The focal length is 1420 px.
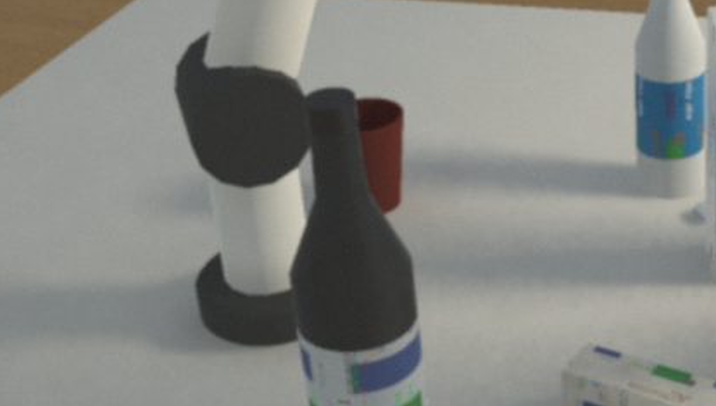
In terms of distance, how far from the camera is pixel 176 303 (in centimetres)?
120.6

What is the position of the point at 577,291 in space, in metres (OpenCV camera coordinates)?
(0.178, 0.071, 1.157)

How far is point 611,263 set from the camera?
1187mm

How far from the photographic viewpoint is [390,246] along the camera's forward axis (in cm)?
85.0

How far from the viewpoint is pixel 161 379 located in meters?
1.113

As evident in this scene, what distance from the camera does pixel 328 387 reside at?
0.878m

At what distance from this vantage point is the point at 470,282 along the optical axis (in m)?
1.185

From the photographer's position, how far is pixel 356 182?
830 millimetres

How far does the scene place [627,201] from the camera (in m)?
1.273

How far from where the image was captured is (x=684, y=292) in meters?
1.139
